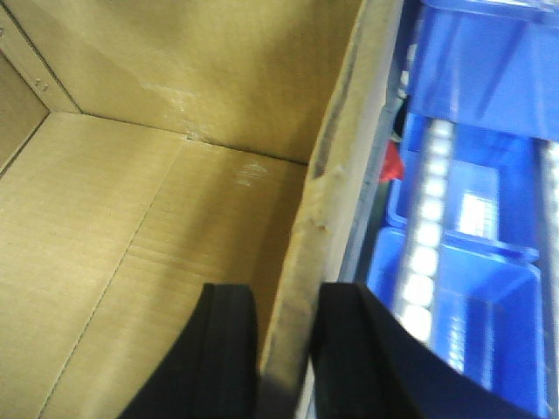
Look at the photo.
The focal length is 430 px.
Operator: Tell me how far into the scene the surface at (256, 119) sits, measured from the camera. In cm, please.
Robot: Its depth is about 32.6 cm.
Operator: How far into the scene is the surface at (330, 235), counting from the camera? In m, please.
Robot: About 0.114 m from the camera.
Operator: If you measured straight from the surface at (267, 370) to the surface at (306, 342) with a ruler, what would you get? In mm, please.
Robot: Around 11 mm, point to point.
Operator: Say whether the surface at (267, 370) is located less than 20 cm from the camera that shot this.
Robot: Yep
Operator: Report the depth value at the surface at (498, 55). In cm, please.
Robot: About 46.9 cm from the camera.
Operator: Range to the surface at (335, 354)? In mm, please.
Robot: About 85 mm.
